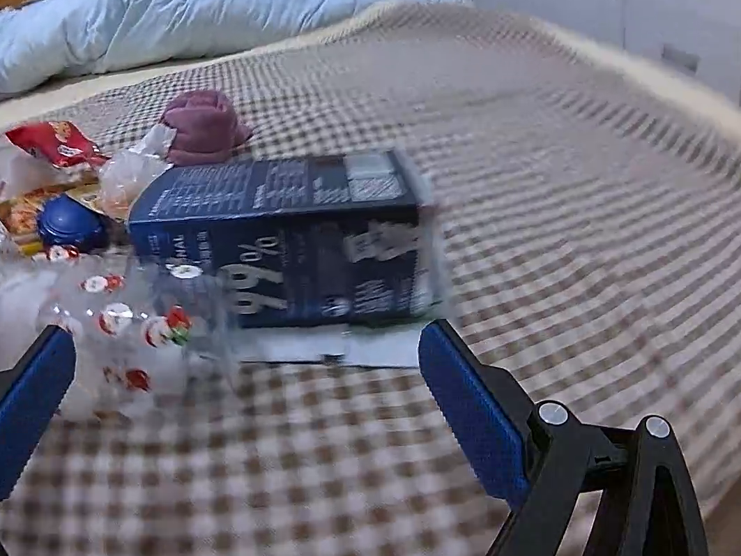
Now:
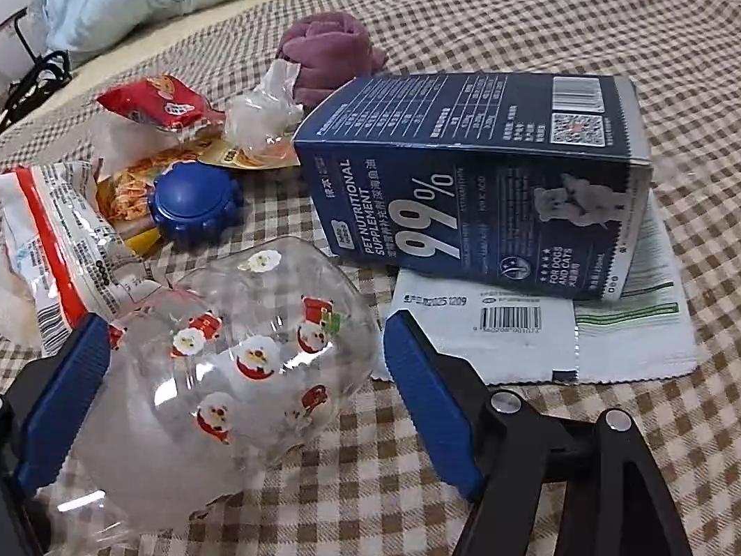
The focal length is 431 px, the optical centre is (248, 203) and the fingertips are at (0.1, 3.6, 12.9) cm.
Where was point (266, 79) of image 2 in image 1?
[146, 139]
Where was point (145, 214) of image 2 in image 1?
[32, 230]
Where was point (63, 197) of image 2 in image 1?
out of view
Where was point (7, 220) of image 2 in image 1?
out of view
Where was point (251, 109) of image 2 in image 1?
[127, 162]
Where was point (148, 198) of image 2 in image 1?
[37, 218]
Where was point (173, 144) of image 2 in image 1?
[63, 181]
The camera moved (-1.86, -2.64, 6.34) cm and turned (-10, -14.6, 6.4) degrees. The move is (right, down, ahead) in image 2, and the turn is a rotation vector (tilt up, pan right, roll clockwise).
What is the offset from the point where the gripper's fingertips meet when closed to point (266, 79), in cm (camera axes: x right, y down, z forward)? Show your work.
Same point in image 1: (146, 139)
Lens distortion: too large to triangulate
Estimated depth: about 30.5 cm
Right of the camera: about 1.3 cm
Down from the camera: about -9.1 cm
Offset = (right, down, depth) - fingertips = (1.3, -9.1, 30.5) - (0.1, 3.6, 12.9) = (1.2, -12.7, 17.6) cm
Would the fingertips close on that exact spot? no
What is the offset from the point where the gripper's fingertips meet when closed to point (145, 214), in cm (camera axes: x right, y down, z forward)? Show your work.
Same point in image 1: (32, 230)
Lens distortion: too large to triangulate
Estimated depth: about 25.1 cm
Right of the camera = (x - centre x) * depth / focal length = (145 - 248) * 25.1 / 431 = -6.0 cm
Down from the camera = (y - centre y) * depth / focal length = (214 - 203) * 25.1 / 431 = 0.6 cm
Offset = (right, down, depth) - fingertips = (-6.0, 0.6, 25.1) - (0.1, 3.6, 12.9) = (-6.1, -3.0, 12.2) cm
Would the fingertips close on that exact spot? no
